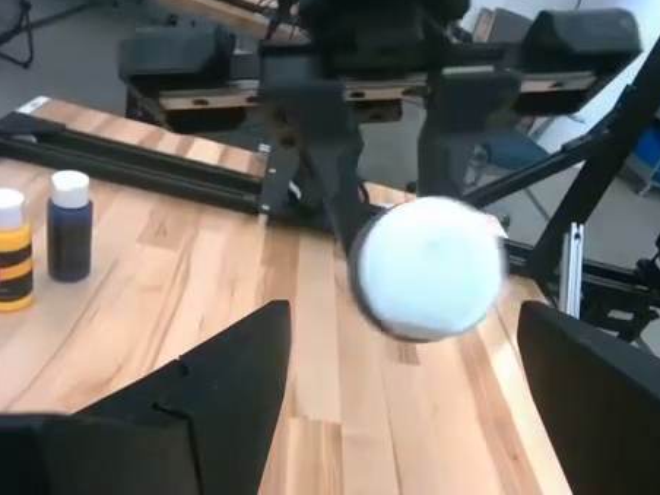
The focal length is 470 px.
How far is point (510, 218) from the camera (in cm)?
304.6
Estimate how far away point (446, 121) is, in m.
0.171
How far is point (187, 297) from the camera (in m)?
0.458
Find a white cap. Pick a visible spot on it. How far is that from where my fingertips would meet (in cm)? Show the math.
Where the fingertips would meet: pixel (416, 319), depth ≈ 11.0 cm
White cap: pixel (430, 266), depth ≈ 8.7 cm
Forward = object depth - fingertip depth = 8.7 - 11.0 = -2.3 cm
Right of the fingertips ≈ 0.0 cm
Down from the fingertips ≈ -1.4 cm
Distance = sqrt(forward^2 + right^2 + down^2) = sqrt((-2.3)^2 + 0.0^2 + (-1.4)^2) = 2.7 cm
